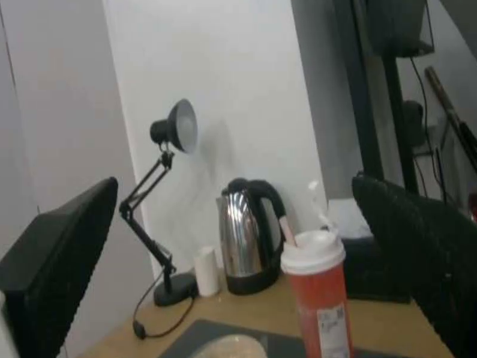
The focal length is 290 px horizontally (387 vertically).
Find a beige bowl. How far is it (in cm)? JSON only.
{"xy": [234, 348], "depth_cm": 50.2}
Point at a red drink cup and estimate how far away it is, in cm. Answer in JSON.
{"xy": [312, 268], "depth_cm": 38.0}
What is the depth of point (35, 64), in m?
1.173
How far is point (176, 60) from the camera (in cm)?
108.5
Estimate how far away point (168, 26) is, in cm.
108.6
